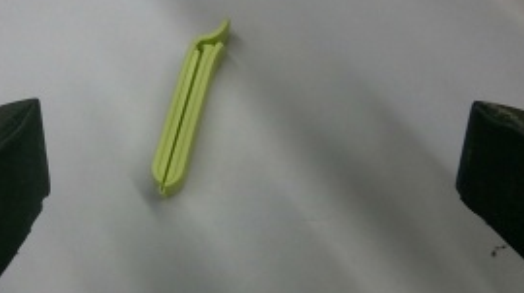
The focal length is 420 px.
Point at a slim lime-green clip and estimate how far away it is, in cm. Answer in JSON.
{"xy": [189, 109], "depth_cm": 14.0}
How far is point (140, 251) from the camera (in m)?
0.13
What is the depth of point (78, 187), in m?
0.14
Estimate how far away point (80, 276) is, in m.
0.13
